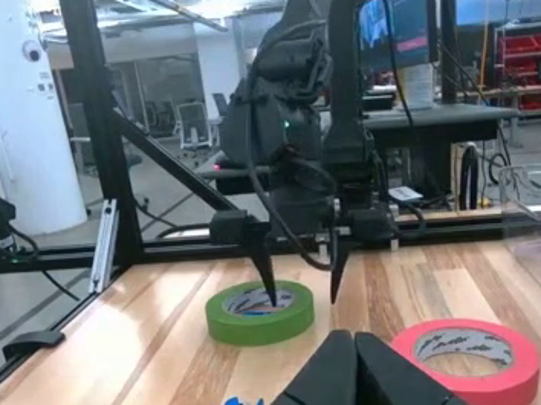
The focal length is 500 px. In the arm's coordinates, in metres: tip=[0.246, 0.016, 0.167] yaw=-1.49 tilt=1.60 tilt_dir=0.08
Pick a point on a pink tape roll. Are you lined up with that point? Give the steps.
Pink tape roll: pixel (500, 393)
Going straight down, the gripper lands: below the picture
Gap right in the picture ≈ 0.117 m
Gap up in the picture ≈ 0.212 m
Picture right, in the arm's axes = (cos(yaw), sin(yaw)) = (cos(-1.49), sin(-1.49)) = (0.081, -0.997)
Picture up, in the arm's axes = (-sin(yaw), cos(yaw)) = (0.997, 0.081)
Move = gap right × picture right + gap up × picture up = 0.117 × (0.081, -0.997) + 0.212 × (0.997, 0.081) = (0.221, -0.099) m
Target = tip + move = (0.246, 0.016) + (0.221, -0.099) = (0.467, -0.083) m
Distance to move = √(0.221² + (-0.099)²) = 0.242 m
Lined up (within 0.02 m)? 0.242 ≥ 0.02, so no
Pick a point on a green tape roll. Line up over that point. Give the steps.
Green tape roll: pixel (249, 323)
Going straight down, the gripper lands: below the picture
Gap right in the picture ≈ -0.083 m
Gap up in the picture ≈ 0.362 m
Picture right, in the arm's axes = (cos(yaw), sin(yaw)) = (cos(-1.49), sin(-1.49)) = (0.081, -0.997)
Picture up, in the arm's axes = (-sin(yaw), cos(yaw)) = (0.997, 0.081)
Move = gap right × picture right + gap up × picture up = -0.083 × (0.081, -0.997) + 0.362 × (0.997, 0.081) = (0.354, 0.112) m
Target = tip + move = (0.246, 0.016) + (0.354, 0.112) = (0.600, 0.128) m
Distance to move = √(0.354² + 0.112²) = 0.371 m
Already lined up (within 0.02 m)? 0.371 ≥ 0.02, so no
